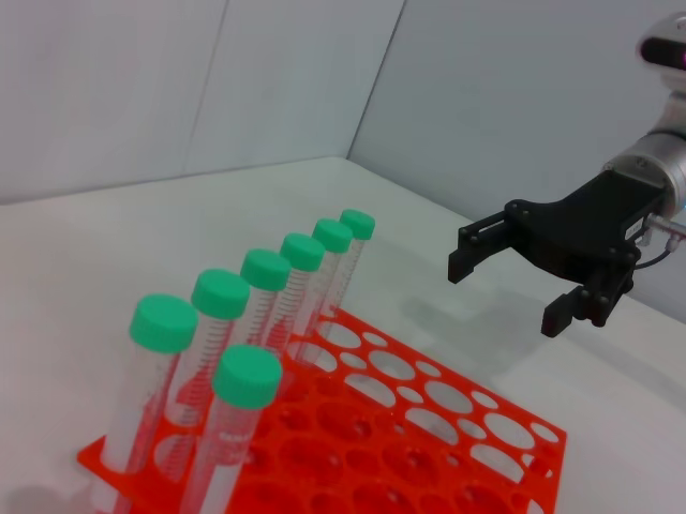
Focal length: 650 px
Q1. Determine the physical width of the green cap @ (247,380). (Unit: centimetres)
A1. 1.9 centimetres

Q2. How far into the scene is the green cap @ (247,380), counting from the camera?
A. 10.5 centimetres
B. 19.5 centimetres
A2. B

